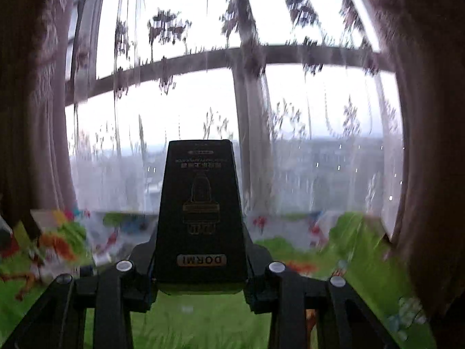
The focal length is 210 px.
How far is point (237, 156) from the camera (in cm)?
64.8
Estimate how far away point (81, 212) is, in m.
0.654
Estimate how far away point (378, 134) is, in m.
0.499
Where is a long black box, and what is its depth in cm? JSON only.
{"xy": [200, 212], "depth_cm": 9.3}
